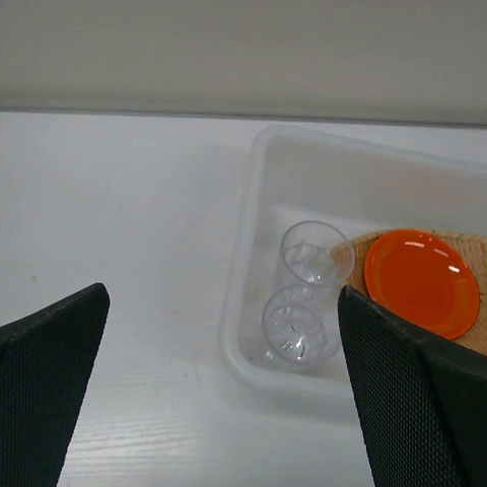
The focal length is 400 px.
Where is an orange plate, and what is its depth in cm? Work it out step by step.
Position in the image: (415, 274)
Edges: (369, 249), (478, 310)
Size in the image = √((478 − 369)² + (310 − 249)²) = 125 px
Actual size ≈ 15.0 cm
Depth = focal length × actual size / size in the image = 400 × 15.0 / 125 = 48.0 cm
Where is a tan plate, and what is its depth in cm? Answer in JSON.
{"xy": [474, 248], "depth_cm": 53.2}
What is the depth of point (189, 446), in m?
0.409
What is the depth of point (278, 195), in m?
0.555
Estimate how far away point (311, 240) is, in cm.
53.3
